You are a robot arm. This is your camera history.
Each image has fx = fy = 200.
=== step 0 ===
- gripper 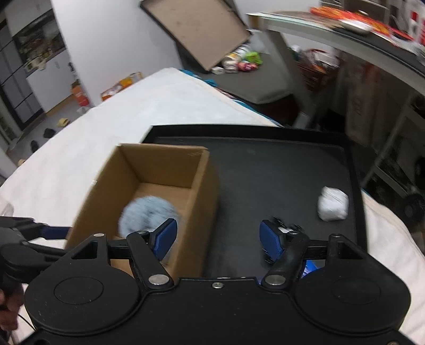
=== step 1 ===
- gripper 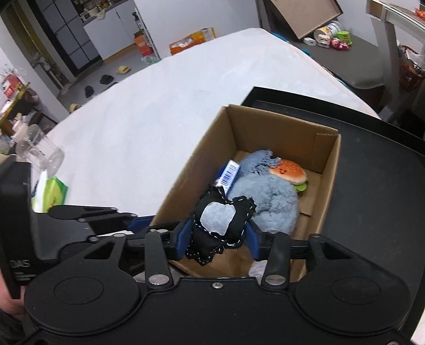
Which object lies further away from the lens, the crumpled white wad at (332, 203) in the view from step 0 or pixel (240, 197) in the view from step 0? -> As for the crumpled white wad at (332, 203) in the view from step 0 and pixel (240, 197) in the view from step 0, the farther away is pixel (240, 197) in the view from step 0.
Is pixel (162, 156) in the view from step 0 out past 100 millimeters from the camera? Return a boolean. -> True
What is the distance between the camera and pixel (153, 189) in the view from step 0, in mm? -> The estimated depth of pixel (153, 189) in the view from step 0 from the camera is 330 millimeters.
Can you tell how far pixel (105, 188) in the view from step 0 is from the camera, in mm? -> The picture puts pixel (105, 188) in the view from step 0 at a depth of 257 millimeters.
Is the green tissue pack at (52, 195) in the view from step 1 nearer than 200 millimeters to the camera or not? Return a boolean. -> False
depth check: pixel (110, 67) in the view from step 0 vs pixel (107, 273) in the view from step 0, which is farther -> Of the two, pixel (110, 67) in the view from step 0 and pixel (107, 273) in the view from step 0, the farther is pixel (110, 67) in the view from step 0.
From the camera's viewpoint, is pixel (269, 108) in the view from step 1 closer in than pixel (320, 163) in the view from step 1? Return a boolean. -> False
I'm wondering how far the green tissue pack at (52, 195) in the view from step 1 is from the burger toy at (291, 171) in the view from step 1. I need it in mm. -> The real-world distance between the burger toy at (291, 171) in the view from step 1 and the green tissue pack at (52, 195) in the view from step 1 is approximately 489 millimeters.
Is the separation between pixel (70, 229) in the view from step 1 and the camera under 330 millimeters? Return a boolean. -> True
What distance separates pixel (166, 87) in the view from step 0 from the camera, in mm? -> The distance between the camera and pixel (166, 87) in the view from step 0 comes out to 585 millimeters.
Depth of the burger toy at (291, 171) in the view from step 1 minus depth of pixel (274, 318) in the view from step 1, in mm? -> Relative to pixel (274, 318) in the view from step 1, the burger toy at (291, 171) in the view from step 1 is further back by 195 millimeters.
